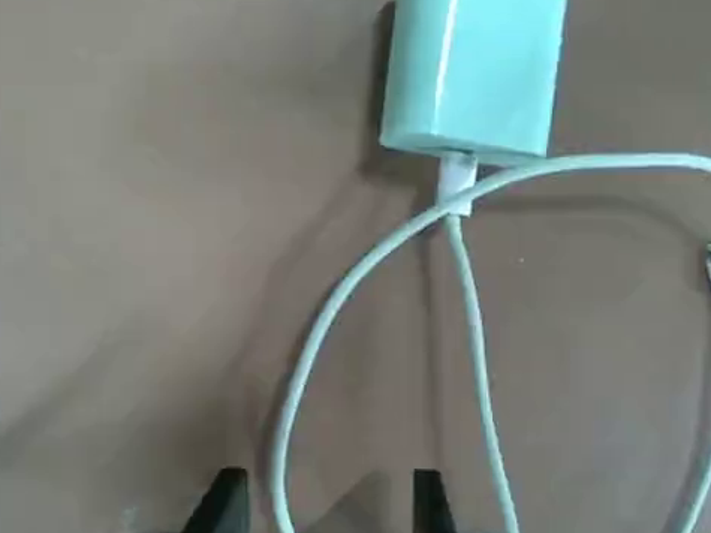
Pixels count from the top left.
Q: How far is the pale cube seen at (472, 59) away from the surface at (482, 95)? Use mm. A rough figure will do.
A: 9 millimetres.
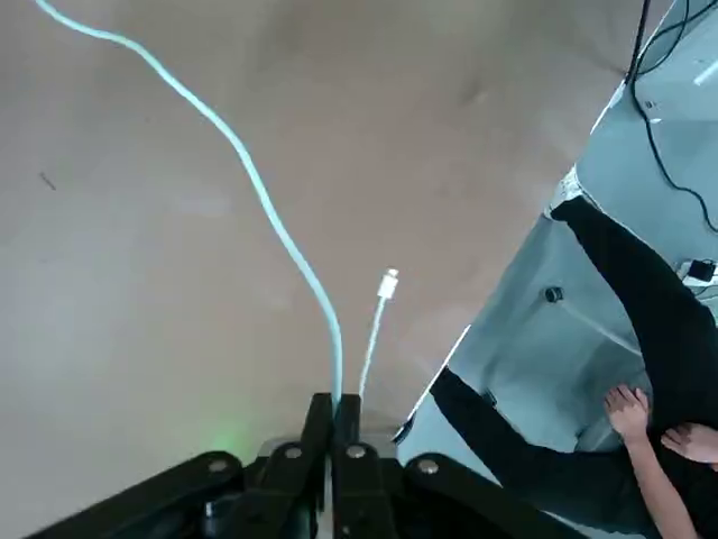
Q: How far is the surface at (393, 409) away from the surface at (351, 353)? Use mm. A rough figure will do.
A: 116 millimetres.
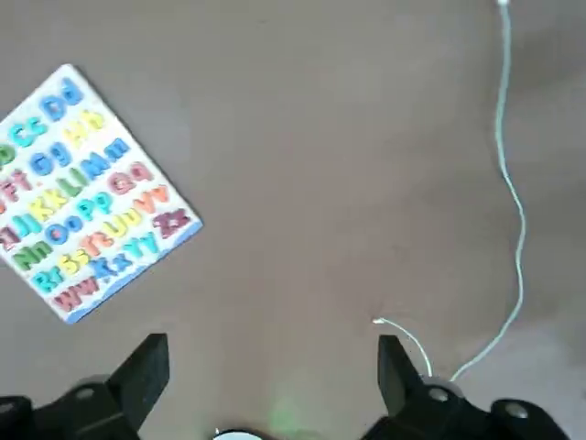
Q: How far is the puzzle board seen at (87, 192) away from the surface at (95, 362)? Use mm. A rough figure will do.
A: 307 millimetres.
